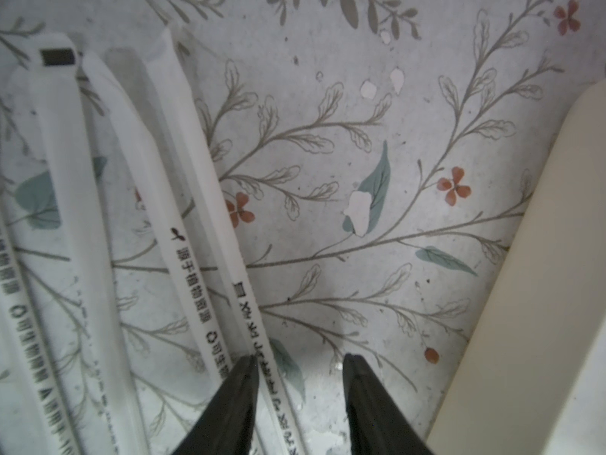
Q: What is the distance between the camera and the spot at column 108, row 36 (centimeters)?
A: Approximately 8.5 cm.
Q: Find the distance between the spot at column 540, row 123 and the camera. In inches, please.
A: Approximately 4.1 in.
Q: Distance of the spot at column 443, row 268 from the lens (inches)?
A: Approximately 4.2 in.
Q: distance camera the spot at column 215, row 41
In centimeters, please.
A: Approximately 8.8 cm.
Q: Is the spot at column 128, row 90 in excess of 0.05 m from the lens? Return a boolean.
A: True
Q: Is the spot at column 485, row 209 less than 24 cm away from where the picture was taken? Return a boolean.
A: True
